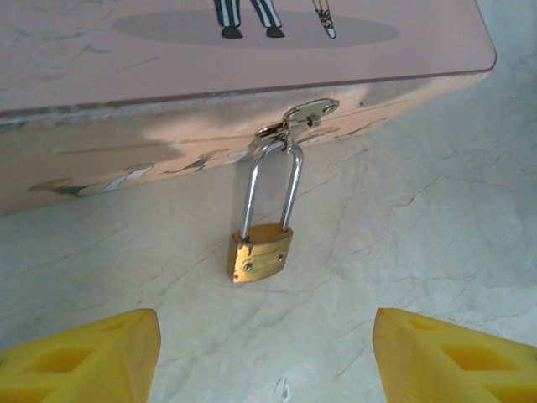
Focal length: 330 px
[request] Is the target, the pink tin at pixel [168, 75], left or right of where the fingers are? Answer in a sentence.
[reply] From the hand's current position, the pink tin at pixel [168, 75] is to the left.
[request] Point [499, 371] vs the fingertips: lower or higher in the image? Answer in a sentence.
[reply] Point [499, 371] is lower in the image.
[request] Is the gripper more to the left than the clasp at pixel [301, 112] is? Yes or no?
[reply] yes
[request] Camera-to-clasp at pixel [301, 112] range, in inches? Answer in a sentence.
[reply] From where the picture was taken, the clasp at pixel [301, 112] is about 4.5 inches away.
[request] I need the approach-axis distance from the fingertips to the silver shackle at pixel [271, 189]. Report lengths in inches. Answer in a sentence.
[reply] Counting only the direction the gripper points, the silver shackle at pixel [271, 189] is ahead of the jaw tips by 4.1 inches.
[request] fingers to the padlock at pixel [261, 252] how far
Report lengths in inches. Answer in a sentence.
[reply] From the fingertips, the distance to the padlock at pixel [261, 252] comes to 2.4 inches.
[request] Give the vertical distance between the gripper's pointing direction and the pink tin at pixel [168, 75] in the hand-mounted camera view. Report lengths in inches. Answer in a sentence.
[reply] Seen from the wrist camera, the pink tin at pixel [168, 75] sits off the gripper axis vertically, at 2.6 inches up.
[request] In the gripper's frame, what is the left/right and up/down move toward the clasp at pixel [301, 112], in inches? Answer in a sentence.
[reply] The alignment correction needed for the clasp at pixel [301, 112] in the tool frame is 0.5 inches right and 2.0 inches up.
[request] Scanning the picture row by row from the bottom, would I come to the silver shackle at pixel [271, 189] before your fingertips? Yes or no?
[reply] No.
